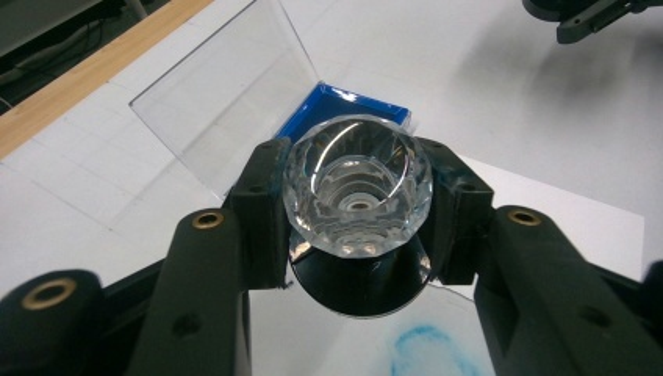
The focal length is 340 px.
<question>Would you say the surface at column 77, row 191 is behind the surface at column 483, row 263, depth-wise, from the camera's view?</question>
<answer>Yep</answer>
<question>Do you think the surface at column 46, row 140 or the surface at column 421, row 321 is closer to the camera?</question>
<answer>The surface at column 421, row 321</answer>
<question>Which is closer: the surface at column 17, row 339, the surface at column 175, row 216?</question>
<answer>The surface at column 17, row 339</answer>
<question>In this picture, how far from the camera is the surface at column 185, row 60?</question>
<answer>8.3 inches</answer>
<question>how far is the surface at column 77, row 191 from the surface at column 175, row 216 in real life</question>
<answer>3.8 inches</answer>
